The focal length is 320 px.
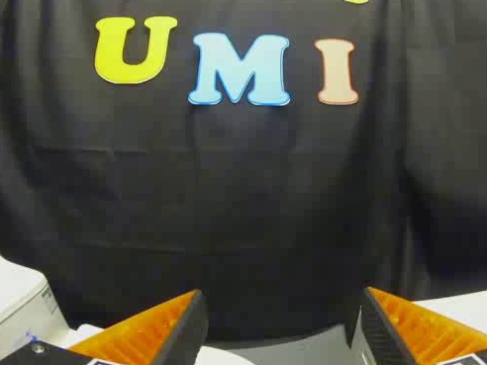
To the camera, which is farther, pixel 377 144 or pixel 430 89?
pixel 377 144

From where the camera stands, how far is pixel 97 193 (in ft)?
3.619

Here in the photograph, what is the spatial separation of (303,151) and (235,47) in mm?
527

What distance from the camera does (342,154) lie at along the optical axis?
1.188 metres

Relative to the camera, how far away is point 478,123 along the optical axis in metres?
0.777

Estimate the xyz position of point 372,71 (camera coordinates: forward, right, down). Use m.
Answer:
(1.184, 0.523, -0.522)

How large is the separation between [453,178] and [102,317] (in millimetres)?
1430

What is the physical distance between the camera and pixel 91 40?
1.084 m

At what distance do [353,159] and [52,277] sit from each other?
4.394ft

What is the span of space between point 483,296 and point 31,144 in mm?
1456

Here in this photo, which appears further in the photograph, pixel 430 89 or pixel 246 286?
pixel 246 286

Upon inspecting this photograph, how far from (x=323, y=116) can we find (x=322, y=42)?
1.192 feet

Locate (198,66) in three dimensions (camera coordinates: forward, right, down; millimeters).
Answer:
(1125, -178, -486)

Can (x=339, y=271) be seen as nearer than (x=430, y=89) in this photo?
No

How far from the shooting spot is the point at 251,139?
3.759ft

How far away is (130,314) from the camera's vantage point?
1.154m

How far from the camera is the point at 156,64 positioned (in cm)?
111.5

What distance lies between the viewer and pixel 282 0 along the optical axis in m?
1.155

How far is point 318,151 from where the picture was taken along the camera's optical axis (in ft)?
3.858

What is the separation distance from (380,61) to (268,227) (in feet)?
2.981

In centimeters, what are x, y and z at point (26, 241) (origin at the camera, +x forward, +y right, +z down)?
(106.9, -88.0, 28.8)
